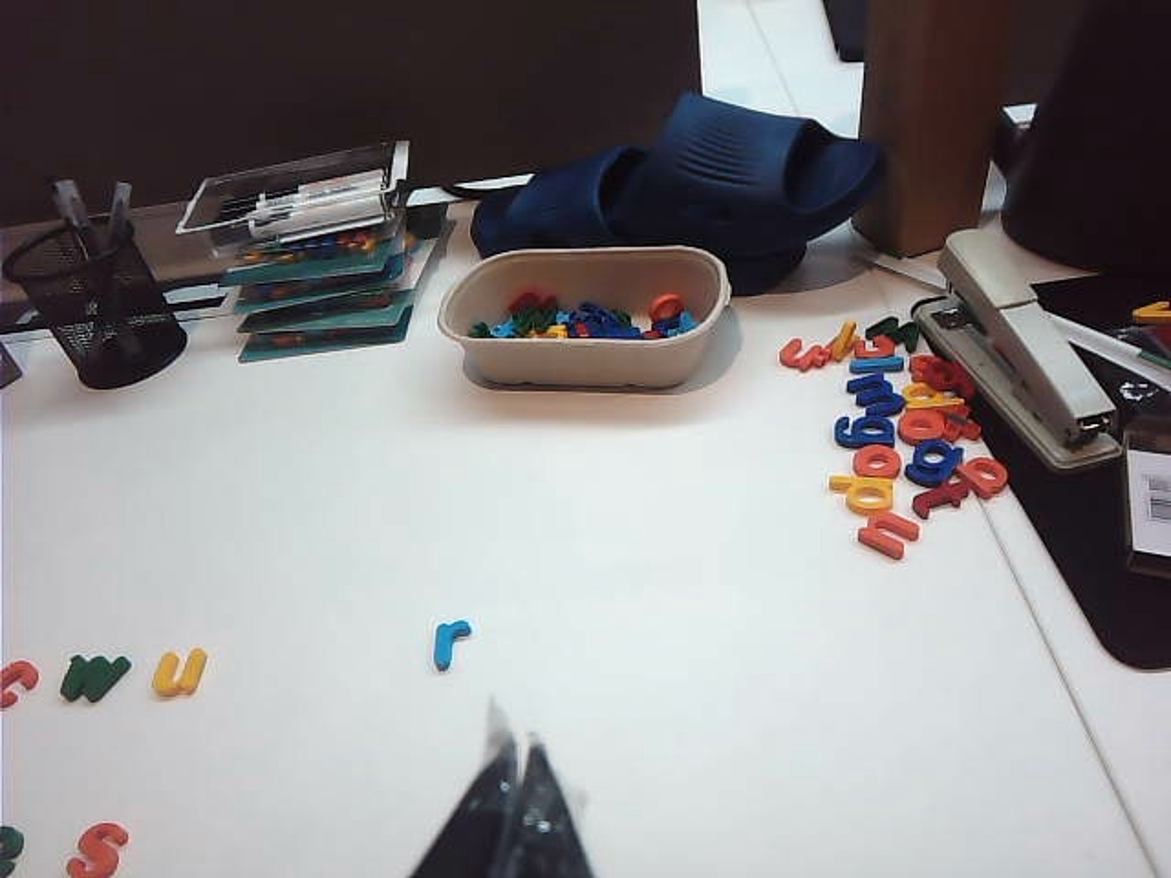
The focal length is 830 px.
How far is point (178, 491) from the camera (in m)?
0.53
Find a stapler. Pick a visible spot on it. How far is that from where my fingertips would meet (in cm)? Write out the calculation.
Where the fingertips would meet: at (518, 760), depth ≈ 9.6 cm
Stapler: at (990, 324), depth ≈ 47.1 cm
Forward = object depth - fingertip depth = 47.1 - 9.6 = 37.5 cm
Right of the fingertips ≈ 23.1 cm
Down from the fingertips ≈ -10.0 cm
Total distance = √(forward² + right² + down²) = √(37.5² + 23.1² + (-10.0)²) = 45.2 cm
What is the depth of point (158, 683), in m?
0.41
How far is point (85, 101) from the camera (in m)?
0.70
